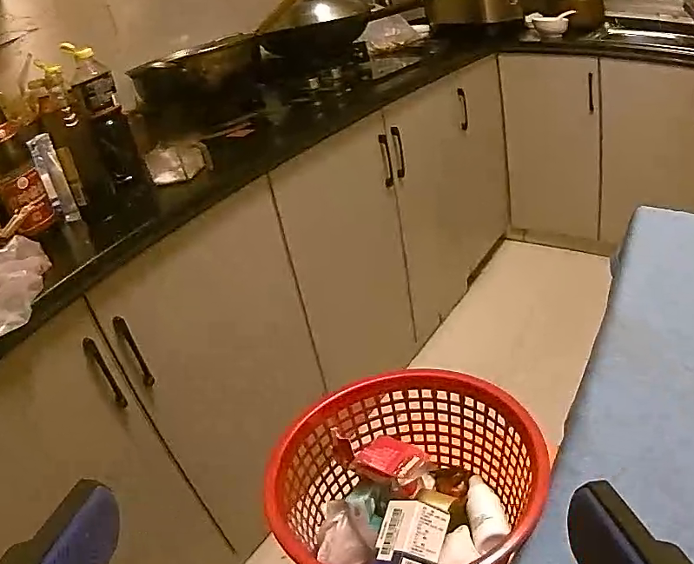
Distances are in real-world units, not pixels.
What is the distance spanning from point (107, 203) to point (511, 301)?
1.33m

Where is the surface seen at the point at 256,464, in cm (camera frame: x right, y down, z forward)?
(-18.5, 37.1, 103.5)

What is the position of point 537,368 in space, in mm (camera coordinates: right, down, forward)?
(541, 237, 1434)

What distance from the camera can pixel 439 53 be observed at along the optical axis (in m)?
1.47

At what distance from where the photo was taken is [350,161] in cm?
110.9

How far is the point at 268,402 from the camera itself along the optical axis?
1033 mm

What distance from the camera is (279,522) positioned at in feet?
1.11

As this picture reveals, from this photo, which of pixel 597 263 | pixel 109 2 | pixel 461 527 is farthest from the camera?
pixel 597 263

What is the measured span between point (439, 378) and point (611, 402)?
14.6 centimetres

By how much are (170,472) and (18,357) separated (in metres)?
0.36

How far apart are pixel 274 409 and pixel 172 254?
16.52 inches

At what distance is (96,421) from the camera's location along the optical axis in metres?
0.70

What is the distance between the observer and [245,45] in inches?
40.72

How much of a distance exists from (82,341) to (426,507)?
53.2 centimetres

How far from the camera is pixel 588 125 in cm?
161.1

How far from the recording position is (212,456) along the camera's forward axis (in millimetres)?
921

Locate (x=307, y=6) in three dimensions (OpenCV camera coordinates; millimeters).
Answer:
(-106, -747, 1304)

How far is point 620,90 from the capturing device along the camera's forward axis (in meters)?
1.48

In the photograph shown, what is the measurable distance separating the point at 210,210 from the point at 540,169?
137.4 centimetres

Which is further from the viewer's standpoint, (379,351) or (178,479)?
(379,351)

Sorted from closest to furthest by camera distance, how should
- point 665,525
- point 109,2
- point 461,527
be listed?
point 665,525 → point 461,527 → point 109,2

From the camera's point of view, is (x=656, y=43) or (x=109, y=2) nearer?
(x=109, y=2)

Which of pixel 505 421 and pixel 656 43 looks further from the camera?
pixel 656 43
